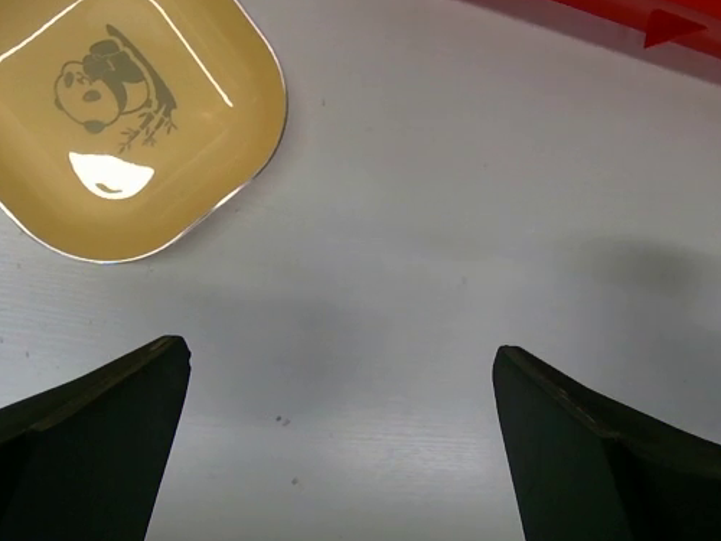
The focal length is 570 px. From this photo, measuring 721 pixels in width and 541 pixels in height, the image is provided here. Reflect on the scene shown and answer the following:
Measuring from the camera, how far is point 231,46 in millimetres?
284

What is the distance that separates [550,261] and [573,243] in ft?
0.07

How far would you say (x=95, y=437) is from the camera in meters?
0.10

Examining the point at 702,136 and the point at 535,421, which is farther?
the point at 702,136

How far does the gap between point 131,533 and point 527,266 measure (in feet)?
1.00

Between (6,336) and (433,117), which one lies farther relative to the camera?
(433,117)

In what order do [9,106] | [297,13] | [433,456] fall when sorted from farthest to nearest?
1. [433,456]
2. [297,13]
3. [9,106]

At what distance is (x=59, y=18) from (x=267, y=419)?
0.766 feet

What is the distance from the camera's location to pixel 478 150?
352 millimetres

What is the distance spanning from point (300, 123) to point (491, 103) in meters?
0.12

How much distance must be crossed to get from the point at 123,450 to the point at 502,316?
0.29m

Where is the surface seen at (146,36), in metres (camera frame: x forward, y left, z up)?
(0.285, 0.107, 0.117)

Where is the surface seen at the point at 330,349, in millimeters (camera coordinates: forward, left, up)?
(337, 18, -47)

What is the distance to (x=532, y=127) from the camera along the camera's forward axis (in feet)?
1.19

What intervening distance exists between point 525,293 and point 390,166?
4.93 inches

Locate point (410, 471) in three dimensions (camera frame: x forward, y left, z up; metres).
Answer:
(0.363, -0.032, -0.130)

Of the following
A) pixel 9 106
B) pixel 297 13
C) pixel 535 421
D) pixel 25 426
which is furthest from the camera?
pixel 297 13

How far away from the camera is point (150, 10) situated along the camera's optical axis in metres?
0.28

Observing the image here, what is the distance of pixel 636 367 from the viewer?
0.41 metres

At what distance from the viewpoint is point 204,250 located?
30.9 centimetres

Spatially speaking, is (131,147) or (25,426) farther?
(131,147)

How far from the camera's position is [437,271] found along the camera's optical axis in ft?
1.16

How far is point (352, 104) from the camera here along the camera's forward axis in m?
0.33
